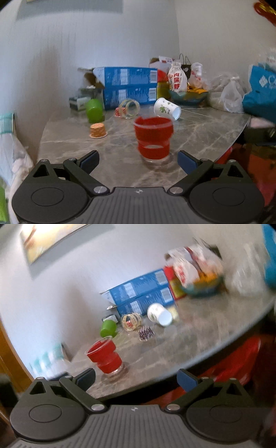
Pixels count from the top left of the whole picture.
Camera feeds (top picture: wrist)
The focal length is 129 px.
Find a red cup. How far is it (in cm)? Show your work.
Location: (153, 138)
Edge pixels: (136, 138), (170, 138)
Size in pixels = 170 - 136 = 34 px
Real size ~ 5.5 cm
Depth = focal length * real size / size in pixels = 129 * 5.5 / 34 = 20.9 cm
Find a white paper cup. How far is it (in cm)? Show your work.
Location: (166, 108)
Edge pixels: (154, 105), (181, 113)
Size in pixels = sqrt((181 - 154)**2 + (113 - 105)**2) = 28 px
Real size ~ 9.9 cm
Depth = focal length * real size / size in pixels = 129 * 9.9 / 28 = 45.6 cm
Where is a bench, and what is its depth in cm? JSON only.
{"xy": [198, 131], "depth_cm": 33.7}
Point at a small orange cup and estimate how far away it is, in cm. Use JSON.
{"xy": [98, 130], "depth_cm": 31.3}
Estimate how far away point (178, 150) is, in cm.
25.1
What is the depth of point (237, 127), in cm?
33.9
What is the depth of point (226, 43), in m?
0.671
